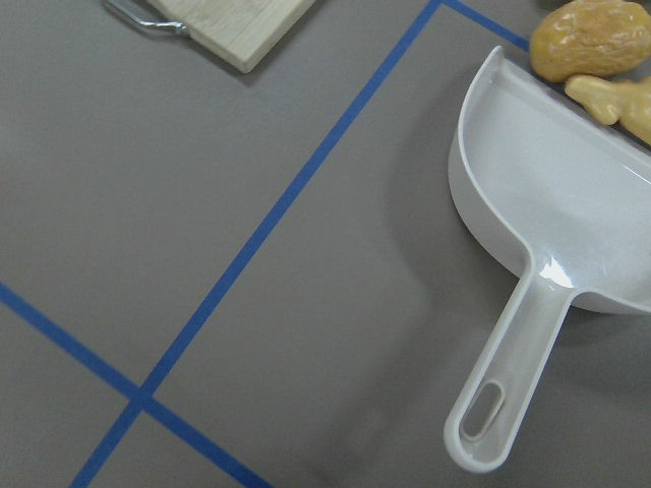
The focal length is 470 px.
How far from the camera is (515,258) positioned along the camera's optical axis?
30.8 cm

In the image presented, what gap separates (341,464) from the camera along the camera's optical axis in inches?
12.16

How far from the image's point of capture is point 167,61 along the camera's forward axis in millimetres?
381

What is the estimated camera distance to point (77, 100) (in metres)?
0.37

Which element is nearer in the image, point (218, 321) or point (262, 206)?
point (218, 321)

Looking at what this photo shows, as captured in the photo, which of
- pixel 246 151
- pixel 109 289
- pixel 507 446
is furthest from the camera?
pixel 246 151

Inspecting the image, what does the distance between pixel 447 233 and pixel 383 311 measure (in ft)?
0.25

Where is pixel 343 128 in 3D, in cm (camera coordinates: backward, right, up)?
(-37.2, 1.4, 9.3)

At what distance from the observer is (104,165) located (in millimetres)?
356

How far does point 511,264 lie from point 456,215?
59 millimetres

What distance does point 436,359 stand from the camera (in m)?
0.33

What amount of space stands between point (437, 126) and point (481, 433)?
0.762ft

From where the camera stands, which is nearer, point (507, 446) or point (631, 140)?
point (507, 446)

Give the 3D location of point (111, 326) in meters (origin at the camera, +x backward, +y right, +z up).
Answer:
(-0.326, -0.148, -0.055)

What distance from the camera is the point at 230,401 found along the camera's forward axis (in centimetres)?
31.6

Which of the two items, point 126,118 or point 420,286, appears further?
point 126,118

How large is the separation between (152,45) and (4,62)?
0.12 metres

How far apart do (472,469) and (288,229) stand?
19.7 centimetres

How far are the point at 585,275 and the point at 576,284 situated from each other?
0.034ft

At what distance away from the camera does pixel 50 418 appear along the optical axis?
310mm

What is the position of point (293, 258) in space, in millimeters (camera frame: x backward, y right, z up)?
(-343, -24, -9)

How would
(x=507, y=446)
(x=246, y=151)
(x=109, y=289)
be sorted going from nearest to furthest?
(x=507, y=446), (x=109, y=289), (x=246, y=151)

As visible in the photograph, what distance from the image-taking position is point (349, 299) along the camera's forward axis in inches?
13.26
